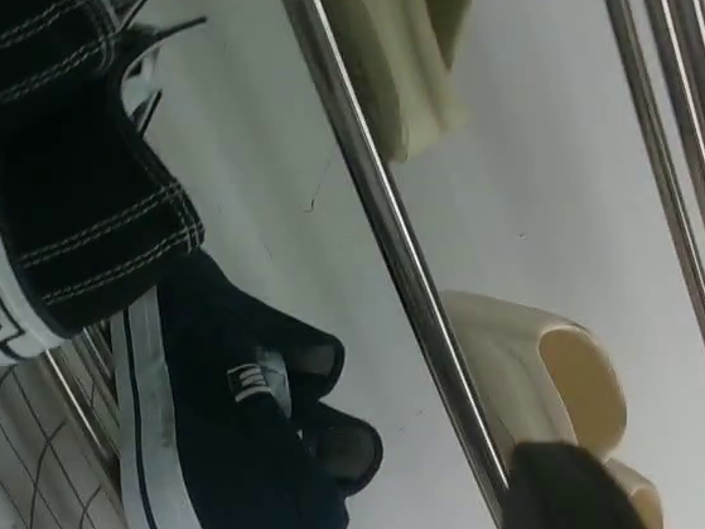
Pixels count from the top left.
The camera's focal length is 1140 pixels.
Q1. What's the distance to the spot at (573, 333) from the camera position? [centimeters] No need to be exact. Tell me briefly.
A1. Looks like 56 cm.

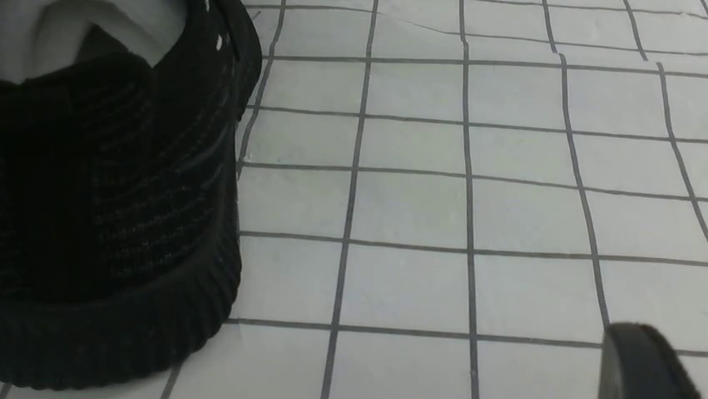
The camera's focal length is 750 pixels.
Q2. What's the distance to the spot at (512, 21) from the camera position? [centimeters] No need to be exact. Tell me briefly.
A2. Looks like 45 cm.

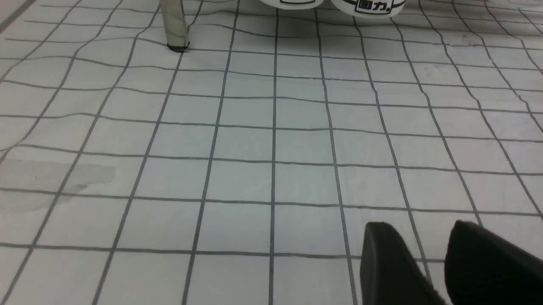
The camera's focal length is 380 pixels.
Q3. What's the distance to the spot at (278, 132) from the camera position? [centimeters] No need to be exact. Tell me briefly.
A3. Looks like 32 cm.

